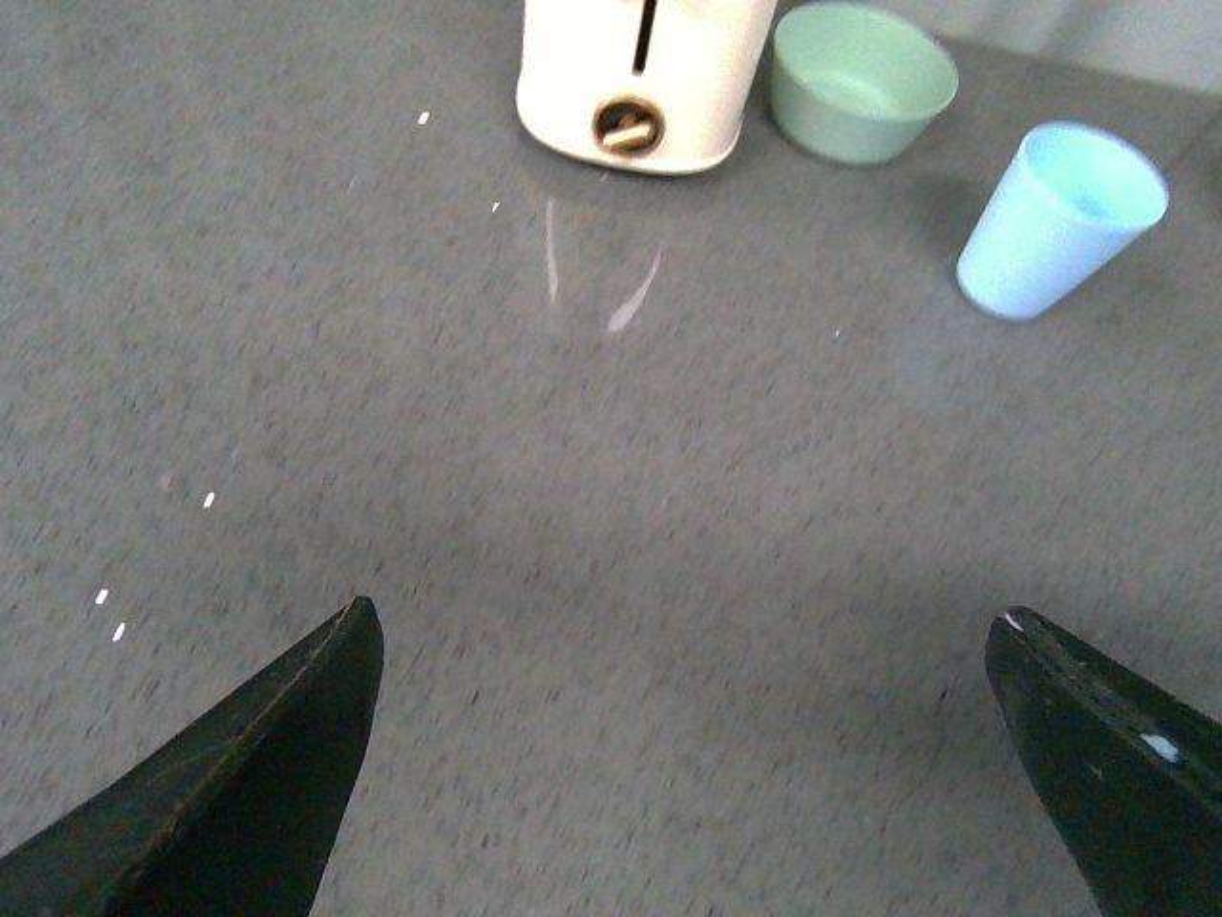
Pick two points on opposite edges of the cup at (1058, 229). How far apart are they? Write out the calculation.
Physical size ≈ 7.0 cm
Edge pixels: (1009, 167), (1093, 273)
Size in pixels = √((1093 - 1009)² + (273 - 167)²) = 135 px
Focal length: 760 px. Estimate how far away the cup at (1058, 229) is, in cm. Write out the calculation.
Distance = focal length · physical size / size in pixels = 760 · 7.0 / 135 = 39.4 cm
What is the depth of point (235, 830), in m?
0.069
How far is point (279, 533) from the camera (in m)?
0.309
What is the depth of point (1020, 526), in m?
0.366
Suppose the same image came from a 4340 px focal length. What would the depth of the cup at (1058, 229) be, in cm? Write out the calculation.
Distance = focal length · physical size / size in pixels = 4340 · 7.0 / 135 = 225.0 cm
